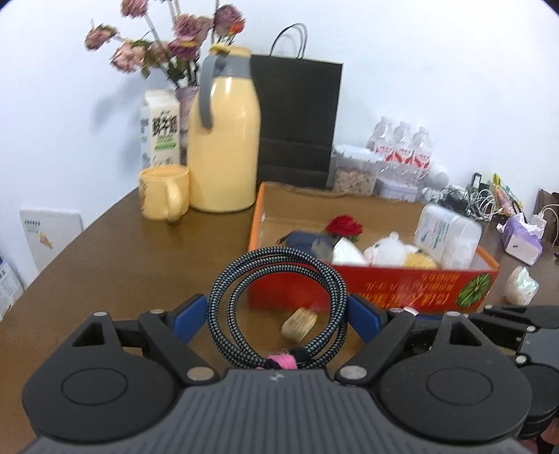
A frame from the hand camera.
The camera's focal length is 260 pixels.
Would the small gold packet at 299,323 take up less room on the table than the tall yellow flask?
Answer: yes
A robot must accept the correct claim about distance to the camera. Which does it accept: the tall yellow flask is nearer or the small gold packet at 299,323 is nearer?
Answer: the small gold packet is nearer
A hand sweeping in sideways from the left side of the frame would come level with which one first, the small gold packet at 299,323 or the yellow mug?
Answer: the yellow mug
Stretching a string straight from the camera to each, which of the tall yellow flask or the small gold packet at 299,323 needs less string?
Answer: the small gold packet
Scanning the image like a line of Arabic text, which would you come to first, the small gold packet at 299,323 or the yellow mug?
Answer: the small gold packet
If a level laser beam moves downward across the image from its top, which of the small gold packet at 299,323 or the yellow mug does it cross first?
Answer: the yellow mug
